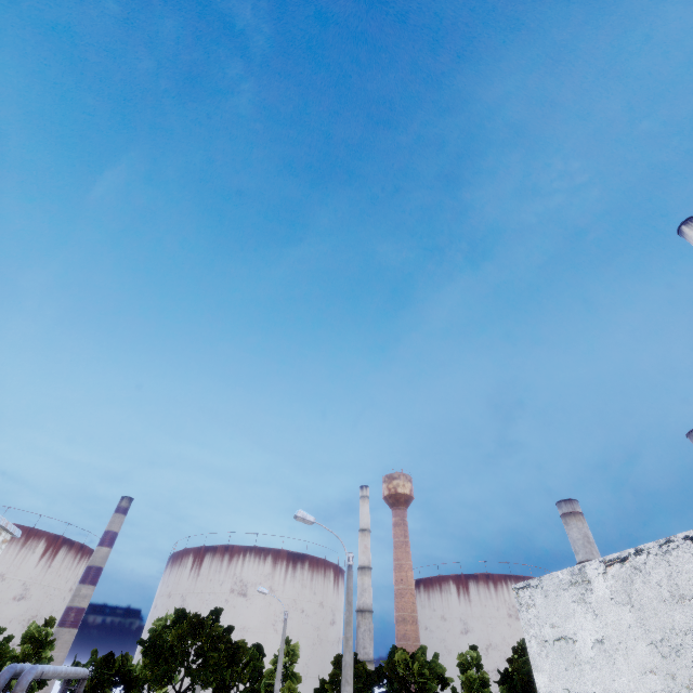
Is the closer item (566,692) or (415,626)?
(566,692)

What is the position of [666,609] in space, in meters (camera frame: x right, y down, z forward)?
(7.33, 6.02, 7.94)

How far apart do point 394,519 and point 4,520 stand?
7329 centimetres

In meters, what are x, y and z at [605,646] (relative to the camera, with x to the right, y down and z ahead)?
(6.75, 7.82, 9.02)

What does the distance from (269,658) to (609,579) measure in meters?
98.3

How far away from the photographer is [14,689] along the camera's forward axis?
17766mm

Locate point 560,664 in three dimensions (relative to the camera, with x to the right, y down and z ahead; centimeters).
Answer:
(624, 927, 1011)

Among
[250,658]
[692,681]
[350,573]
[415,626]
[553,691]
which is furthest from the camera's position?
[415,626]

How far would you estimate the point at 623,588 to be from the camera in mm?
8914

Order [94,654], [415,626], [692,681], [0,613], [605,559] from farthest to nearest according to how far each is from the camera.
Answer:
[0,613], [415,626], [94,654], [605,559], [692,681]

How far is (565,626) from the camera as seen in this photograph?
10195 millimetres

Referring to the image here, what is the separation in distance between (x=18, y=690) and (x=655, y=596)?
93.5ft

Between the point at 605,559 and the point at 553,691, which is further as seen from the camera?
the point at 553,691

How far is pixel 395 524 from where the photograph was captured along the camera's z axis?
3093 inches

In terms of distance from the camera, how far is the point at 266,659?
3093 inches

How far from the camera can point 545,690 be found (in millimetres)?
10398

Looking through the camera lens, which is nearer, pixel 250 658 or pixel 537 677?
pixel 537 677

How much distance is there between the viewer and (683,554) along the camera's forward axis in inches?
309

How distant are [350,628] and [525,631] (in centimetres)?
587

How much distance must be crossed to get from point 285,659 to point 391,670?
12073 mm

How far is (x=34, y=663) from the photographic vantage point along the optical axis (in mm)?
30969

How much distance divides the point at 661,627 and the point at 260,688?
43.0m

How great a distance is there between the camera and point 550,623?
35.1ft
